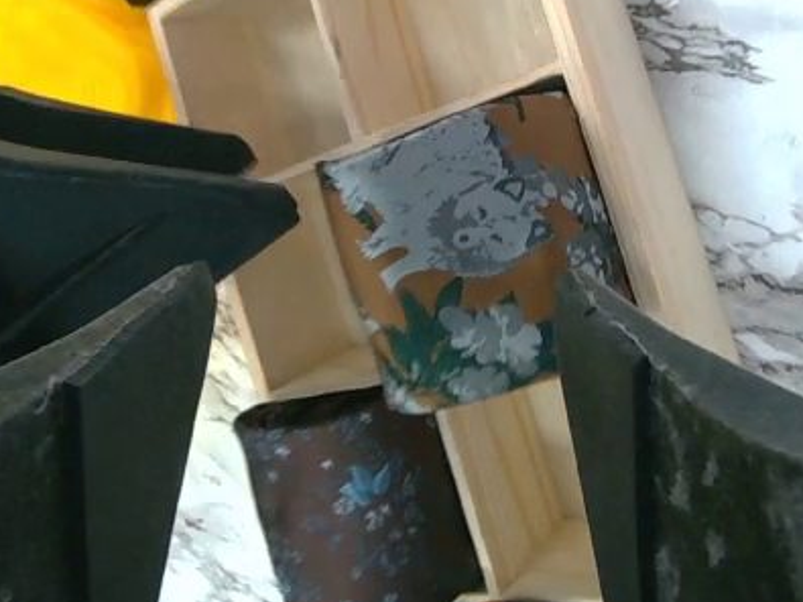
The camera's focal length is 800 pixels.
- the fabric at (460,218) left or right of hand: Right
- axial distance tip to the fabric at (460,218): 3 centimetres
